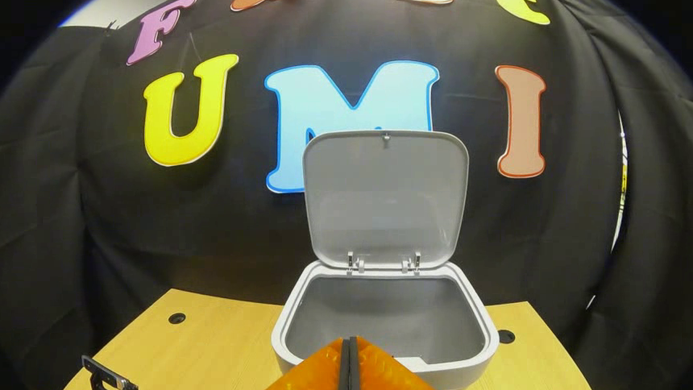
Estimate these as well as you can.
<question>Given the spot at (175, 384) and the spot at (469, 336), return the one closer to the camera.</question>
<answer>spot at (469, 336)</answer>
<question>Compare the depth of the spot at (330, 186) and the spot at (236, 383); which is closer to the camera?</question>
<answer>spot at (330, 186)</answer>
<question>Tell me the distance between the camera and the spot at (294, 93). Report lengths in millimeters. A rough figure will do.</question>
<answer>480</answer>
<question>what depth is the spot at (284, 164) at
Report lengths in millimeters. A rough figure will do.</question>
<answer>509</answer>
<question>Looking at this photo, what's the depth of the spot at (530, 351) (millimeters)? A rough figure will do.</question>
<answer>395</answer>
